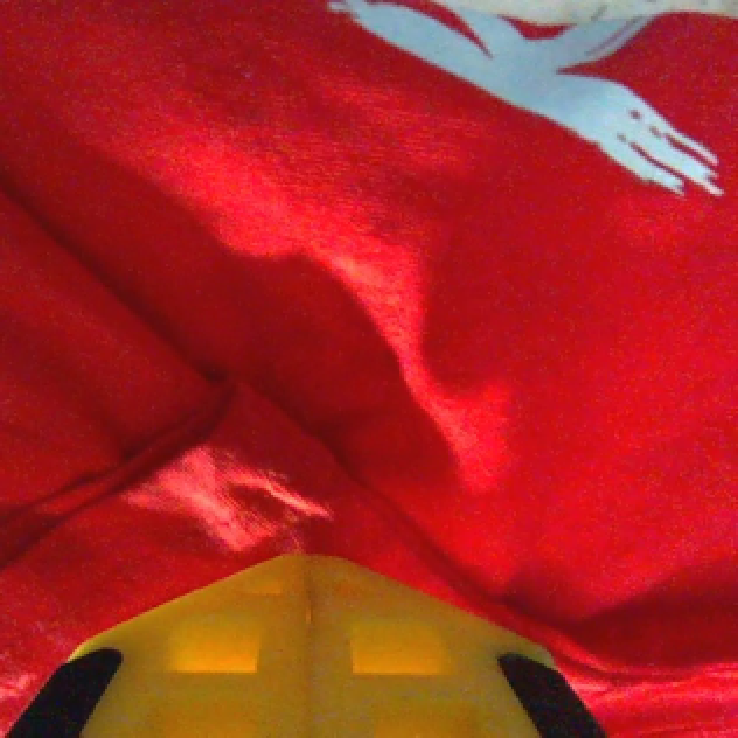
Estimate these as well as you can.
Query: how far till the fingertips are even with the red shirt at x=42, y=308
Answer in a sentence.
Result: Measured along the approach axis, the fingertips are short of the red shirt at x=42, y=308 by 0.012 metres.
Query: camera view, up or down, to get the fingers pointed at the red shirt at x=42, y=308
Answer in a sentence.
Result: To be aimed dead at the red shirt at x=42, y=308, I should move in my camera view up.
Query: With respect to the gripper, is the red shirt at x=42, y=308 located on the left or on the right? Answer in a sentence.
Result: The lateral correction needed for the red shirt at x=42, y=308 is to the left.
